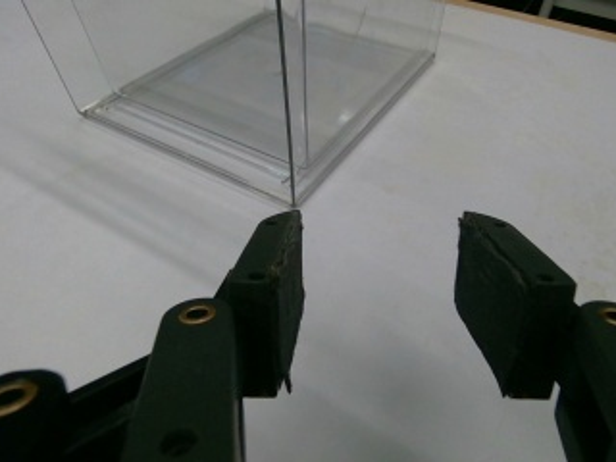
Q: Pick the farther one: the surface at (247, 270) or the surface at (52, 168).
A: the surface at (52, 168)
Q: The surface at (335, 283) closer than the surface at (474, 436)?
A: nope
Q: Using depth, how far is the surface at (474, 436) from the surface at (52, 168) (centimeters)?
A: 23.7 centimeters
